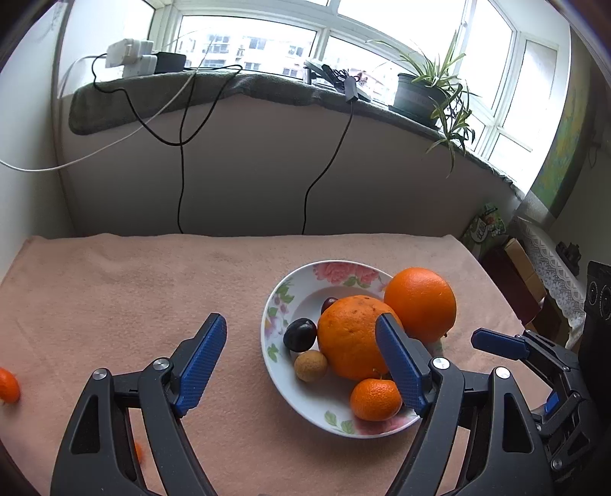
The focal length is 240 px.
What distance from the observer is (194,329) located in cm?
18.5

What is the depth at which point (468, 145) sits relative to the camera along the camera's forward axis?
4.797 ft

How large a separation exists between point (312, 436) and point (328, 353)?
0.232 ft

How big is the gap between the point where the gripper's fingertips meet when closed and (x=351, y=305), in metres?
0.058

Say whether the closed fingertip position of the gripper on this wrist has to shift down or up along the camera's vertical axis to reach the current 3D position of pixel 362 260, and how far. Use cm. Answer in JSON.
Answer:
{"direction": "up", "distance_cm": 2.5}

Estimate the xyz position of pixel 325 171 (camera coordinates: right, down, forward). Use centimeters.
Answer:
(4.3, -14.7, 39.9)

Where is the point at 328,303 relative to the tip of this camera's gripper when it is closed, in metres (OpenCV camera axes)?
(0.026, 0.012, 0.086)

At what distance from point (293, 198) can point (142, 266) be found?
0.291 metres

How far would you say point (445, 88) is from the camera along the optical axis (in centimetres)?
35.9

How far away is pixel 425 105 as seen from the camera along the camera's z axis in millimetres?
408

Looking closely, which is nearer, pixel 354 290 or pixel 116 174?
pixel 354 290

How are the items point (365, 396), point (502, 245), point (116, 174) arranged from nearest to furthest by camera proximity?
point (365, 396) → point (116, 174) → point (502, 245)

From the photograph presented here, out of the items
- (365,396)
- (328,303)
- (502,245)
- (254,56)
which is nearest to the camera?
(365,396)

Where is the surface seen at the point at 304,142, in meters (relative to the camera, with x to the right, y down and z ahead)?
(0.006, -0.186, 0.362)

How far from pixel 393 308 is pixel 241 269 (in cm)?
16.0

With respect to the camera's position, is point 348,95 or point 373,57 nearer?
point 348,95

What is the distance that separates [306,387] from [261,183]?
330 millimetres

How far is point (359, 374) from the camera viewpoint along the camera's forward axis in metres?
0.151

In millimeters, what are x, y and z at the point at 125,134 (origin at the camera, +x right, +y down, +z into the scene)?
(-276, -187, 256)

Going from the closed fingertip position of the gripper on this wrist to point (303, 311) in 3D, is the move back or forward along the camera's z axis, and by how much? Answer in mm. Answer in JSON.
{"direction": "forward", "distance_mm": 83}

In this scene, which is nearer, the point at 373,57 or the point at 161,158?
the point at 161,158

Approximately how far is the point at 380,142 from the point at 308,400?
1.440 ft

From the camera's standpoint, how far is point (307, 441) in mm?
136

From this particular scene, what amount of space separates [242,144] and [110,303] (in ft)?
0.954

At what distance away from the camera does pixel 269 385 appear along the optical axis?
167mm

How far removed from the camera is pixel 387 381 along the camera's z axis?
13.8 centimetres

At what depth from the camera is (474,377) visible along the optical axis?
2.37 inches
